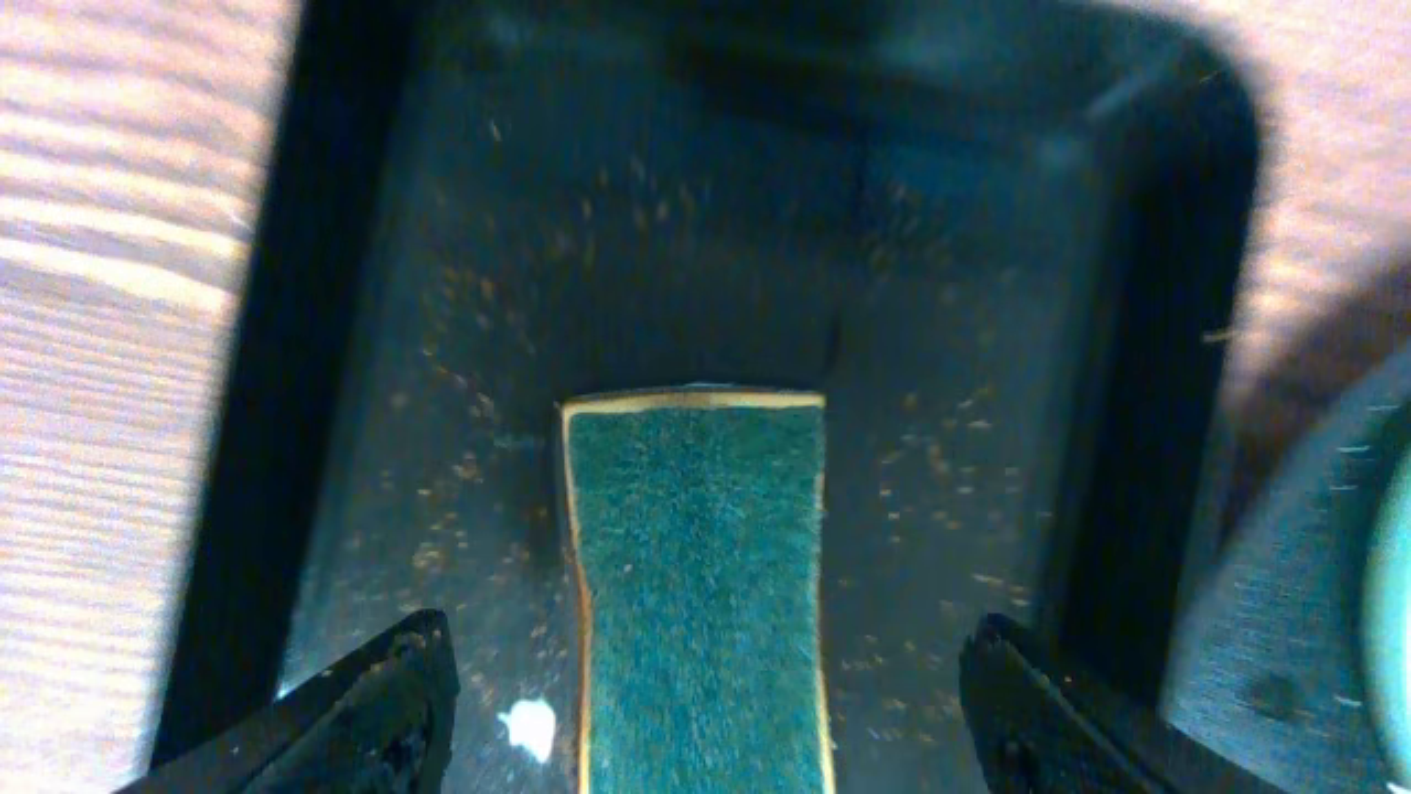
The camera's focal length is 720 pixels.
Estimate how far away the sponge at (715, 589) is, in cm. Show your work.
True span: about 4.8 cm
Edge pixels: (577, 594), (819, 587)
Span in pixels = sqrt((819 - 577)^2 + (594 - 587)^2) = 242 px
Distance from the camera = focal length * true span / span in pixels = 720 * 4.8 / 242 = 14.3 cm
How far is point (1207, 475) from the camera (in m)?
0.14
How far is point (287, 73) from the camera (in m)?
0.12
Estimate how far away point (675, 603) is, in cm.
14.0
